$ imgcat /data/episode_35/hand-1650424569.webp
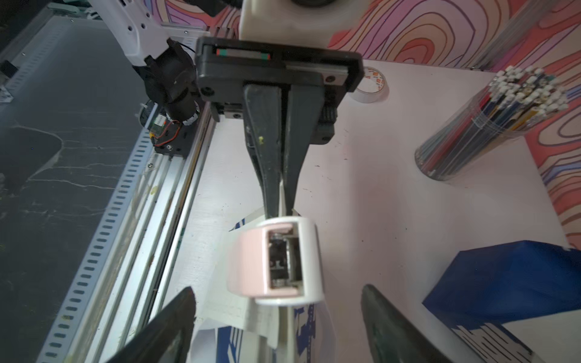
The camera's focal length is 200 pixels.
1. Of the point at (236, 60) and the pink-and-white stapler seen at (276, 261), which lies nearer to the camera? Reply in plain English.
It's the pink-and-white stapler seen at (276, 261).
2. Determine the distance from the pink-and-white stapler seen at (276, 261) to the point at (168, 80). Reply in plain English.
I'd say 38.4 centimetres.
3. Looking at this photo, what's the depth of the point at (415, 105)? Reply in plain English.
Its depth is about 49.7 centimetres.
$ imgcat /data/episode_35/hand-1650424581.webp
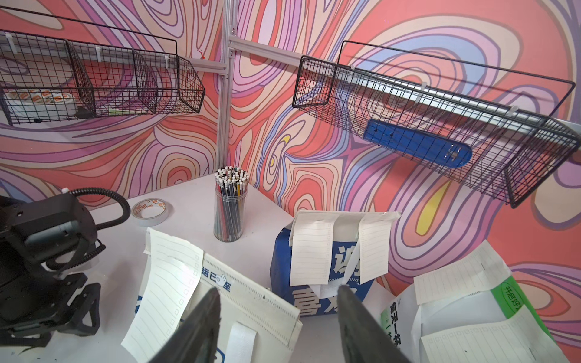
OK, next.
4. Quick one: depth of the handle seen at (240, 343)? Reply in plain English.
I'd estimate 20.1 centimetres.
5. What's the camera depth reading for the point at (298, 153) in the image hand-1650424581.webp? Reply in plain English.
Close to 67.3 centimetres.
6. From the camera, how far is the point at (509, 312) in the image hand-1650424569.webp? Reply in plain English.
21.5 centimetres.
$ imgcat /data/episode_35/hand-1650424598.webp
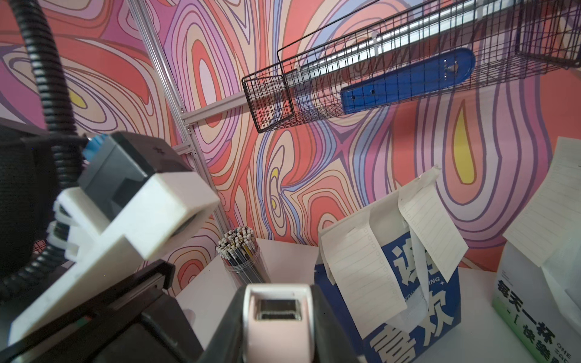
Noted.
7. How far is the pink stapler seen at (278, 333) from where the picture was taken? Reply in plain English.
About 8.0 centimetres.
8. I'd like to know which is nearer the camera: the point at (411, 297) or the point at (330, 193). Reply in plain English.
The point at (411, 297) sits closer.
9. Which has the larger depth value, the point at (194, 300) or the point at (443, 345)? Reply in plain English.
The point at (194, 300), it's more distant.
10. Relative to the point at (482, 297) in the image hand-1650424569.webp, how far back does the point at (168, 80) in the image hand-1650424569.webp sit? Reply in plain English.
Looks like 11.1 centimetres.
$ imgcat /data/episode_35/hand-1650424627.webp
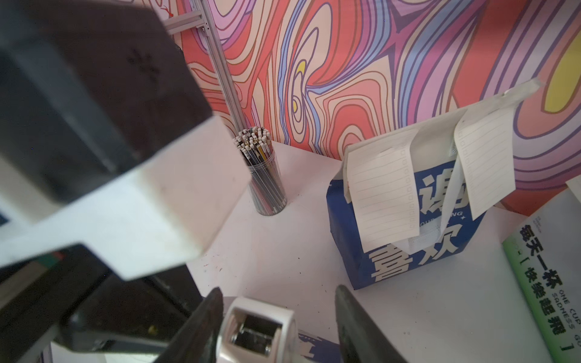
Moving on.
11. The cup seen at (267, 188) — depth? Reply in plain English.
Estimated at 45.0 centimetres.
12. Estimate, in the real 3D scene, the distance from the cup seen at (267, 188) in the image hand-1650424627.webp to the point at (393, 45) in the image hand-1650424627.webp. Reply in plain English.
It's about 35.8 centimetres.
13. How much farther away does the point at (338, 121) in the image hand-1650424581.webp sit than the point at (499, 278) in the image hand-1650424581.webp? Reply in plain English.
That's about 25.4 centimetres.
